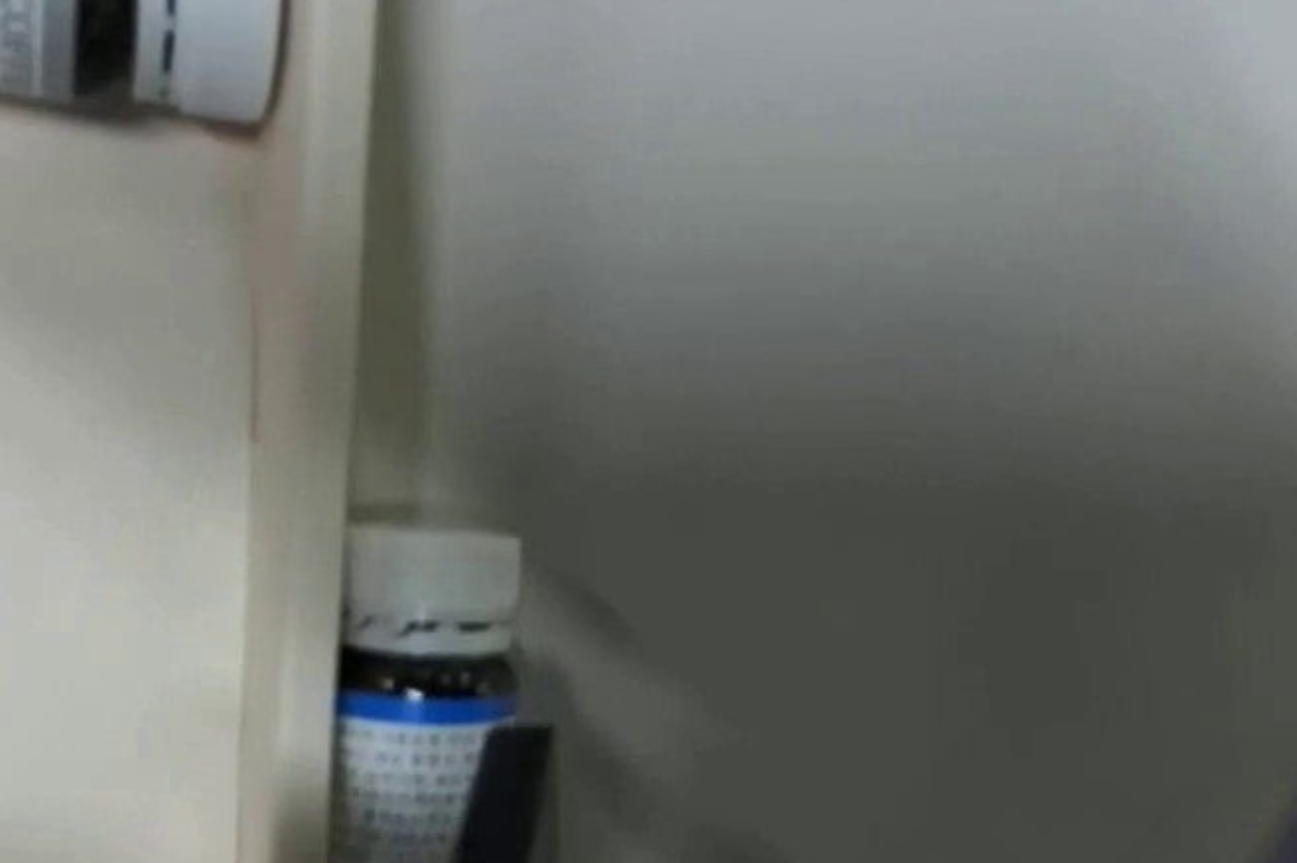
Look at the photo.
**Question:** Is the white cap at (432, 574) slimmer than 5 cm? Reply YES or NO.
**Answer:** YES

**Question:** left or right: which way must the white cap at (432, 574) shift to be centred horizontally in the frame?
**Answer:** right

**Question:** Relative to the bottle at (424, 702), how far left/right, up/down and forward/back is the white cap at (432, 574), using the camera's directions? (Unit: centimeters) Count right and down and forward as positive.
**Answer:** 0.1, -1.5, 0.2

